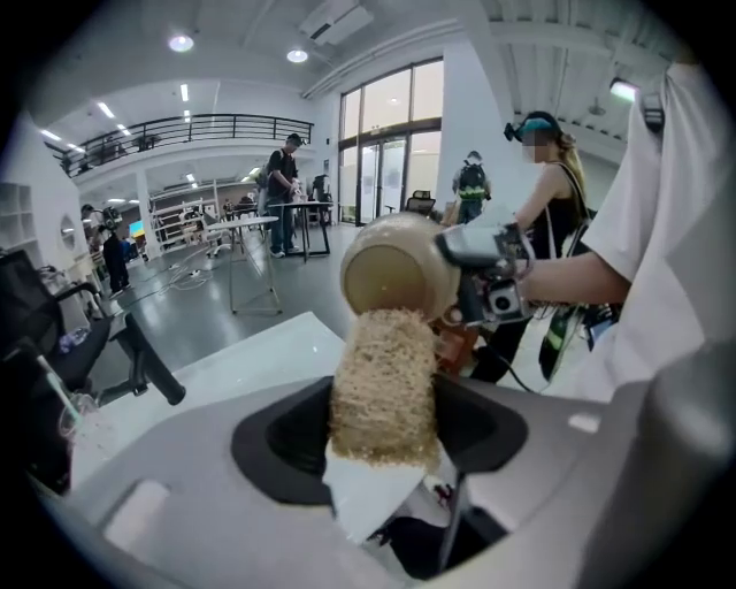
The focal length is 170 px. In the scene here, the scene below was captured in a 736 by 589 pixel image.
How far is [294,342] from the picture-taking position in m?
0.36

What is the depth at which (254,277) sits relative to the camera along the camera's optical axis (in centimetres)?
175.0

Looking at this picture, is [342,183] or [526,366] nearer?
[526,366]

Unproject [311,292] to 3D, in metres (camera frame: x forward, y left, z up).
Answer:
(1.531, 0.612, -0.018)

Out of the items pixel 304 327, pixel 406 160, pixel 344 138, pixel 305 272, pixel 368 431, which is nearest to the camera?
pixel 368 431

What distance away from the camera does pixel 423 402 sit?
0.08 m

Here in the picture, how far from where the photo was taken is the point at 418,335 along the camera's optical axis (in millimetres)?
94

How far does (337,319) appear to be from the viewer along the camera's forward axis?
1.22 metres

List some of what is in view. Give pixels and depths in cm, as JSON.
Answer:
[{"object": "sponge", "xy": [382, 385], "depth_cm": 7.7}]

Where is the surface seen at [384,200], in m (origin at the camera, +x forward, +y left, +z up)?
(4.419, -0.189, 2.463)

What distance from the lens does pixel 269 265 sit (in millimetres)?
1333

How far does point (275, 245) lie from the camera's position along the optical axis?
237.6cm

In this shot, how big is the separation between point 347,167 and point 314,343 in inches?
240.58

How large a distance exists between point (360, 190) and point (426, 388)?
5730 millimetres

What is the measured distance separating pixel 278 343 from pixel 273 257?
2.53m

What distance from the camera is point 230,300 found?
114.2 cm

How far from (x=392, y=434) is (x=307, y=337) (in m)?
0.35

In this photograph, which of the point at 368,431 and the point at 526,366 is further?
the point at 526,366
